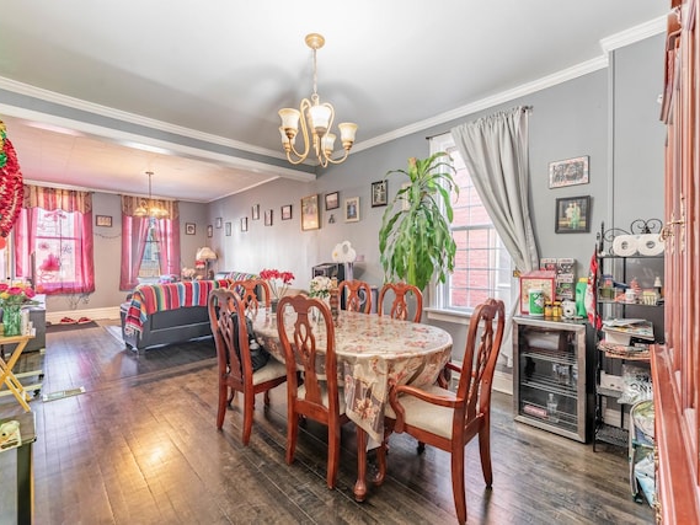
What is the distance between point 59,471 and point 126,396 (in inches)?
43.8

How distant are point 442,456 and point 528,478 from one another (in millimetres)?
477

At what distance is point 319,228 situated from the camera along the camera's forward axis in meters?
5.35

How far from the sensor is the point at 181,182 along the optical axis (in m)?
6.70

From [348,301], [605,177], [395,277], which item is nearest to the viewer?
[605,177]

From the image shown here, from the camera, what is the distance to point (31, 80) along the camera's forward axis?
9.65ft

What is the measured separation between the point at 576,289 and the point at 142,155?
17.8 feet

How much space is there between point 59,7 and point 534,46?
3.04 meters

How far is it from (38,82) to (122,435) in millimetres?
2912

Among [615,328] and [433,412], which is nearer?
[433,412]

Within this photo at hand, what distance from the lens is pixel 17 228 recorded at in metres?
6.37

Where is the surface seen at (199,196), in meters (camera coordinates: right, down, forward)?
(-3.39, -1.50, 8.07)

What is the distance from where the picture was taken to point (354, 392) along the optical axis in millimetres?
1811

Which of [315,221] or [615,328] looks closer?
[615,328]

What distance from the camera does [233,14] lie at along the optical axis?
2170 millimetres

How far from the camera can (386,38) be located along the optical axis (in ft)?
7.86

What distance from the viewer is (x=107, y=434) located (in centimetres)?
248

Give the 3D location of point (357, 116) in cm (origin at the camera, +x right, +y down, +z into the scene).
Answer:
(8, -154, 372)

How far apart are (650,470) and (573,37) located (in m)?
2.63

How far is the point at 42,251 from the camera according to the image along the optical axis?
670cm

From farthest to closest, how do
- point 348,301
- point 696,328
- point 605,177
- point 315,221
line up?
point 315,221 → point 348,301 → point 605,177 → point 696,328

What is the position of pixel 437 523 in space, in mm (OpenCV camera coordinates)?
(406, 1211, 1629)

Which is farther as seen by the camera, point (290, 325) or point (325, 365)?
point (290, 325)
